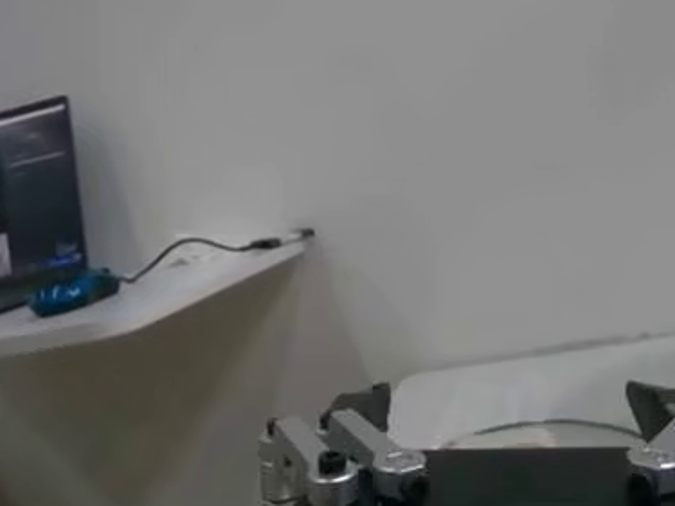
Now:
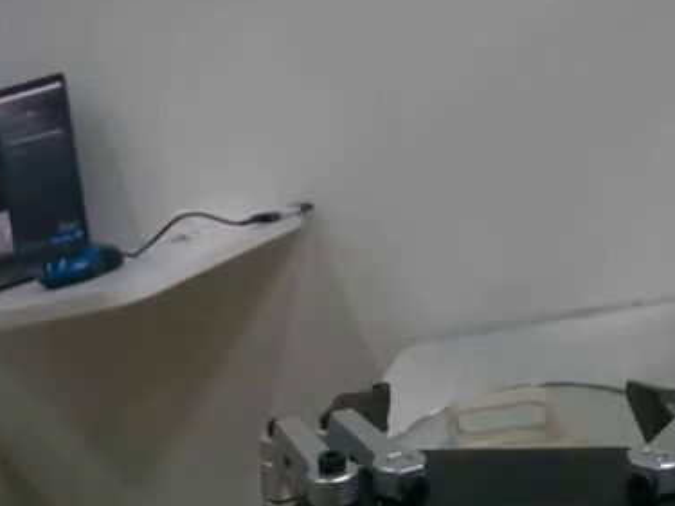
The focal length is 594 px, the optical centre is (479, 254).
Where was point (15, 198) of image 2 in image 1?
[14, 220]
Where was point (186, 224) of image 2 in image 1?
[185, 249]
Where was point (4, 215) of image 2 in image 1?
[2, 237]
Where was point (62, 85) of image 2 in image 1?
[65, 107]
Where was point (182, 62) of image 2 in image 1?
[186, 86]
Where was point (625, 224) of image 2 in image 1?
[631, 255]
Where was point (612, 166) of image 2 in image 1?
[619, 196]
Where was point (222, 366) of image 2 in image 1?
[218, 393]
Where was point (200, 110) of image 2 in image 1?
[203, 134]
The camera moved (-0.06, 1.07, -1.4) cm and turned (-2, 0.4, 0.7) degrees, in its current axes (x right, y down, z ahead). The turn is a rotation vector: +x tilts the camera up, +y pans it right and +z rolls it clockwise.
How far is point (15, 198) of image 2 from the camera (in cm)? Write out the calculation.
Same point in image 1: (14, 220)
Lens distortion: small
Without the rotation = (14, 220) rotated by (2, -0.4, -0.7) degrees = (6, 205)
Parallax in x = 6 - 15 = -9 px, too small to triangulate
Depth by eye ≈ 82.3 cm
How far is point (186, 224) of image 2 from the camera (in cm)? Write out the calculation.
Same point in image 1: (185, 249)
Lens distortion: small
Without the rotation = (185, 249) rotated by (2, -0.4, -0.7) degrees = (179, 232)
Parallax in y = 232 - 224 = 8 px, too small to triangulate
Depth by eye ≈ 82.1 cm
